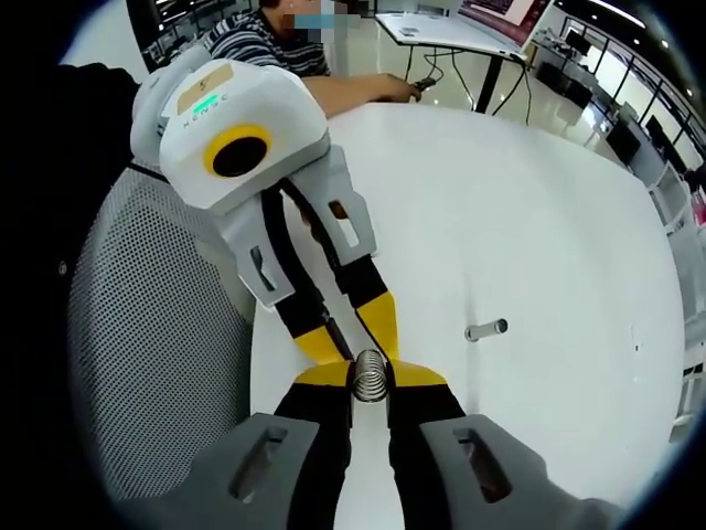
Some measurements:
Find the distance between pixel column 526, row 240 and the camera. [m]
Roughly 0.243 m.
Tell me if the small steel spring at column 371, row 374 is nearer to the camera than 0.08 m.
No
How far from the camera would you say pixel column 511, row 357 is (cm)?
The depth is 18.9 cm.
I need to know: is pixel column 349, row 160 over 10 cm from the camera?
Yes
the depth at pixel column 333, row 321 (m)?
Estimated at 0.133 m.
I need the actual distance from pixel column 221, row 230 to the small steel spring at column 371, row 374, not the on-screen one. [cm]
Approximately 11.1 cm.
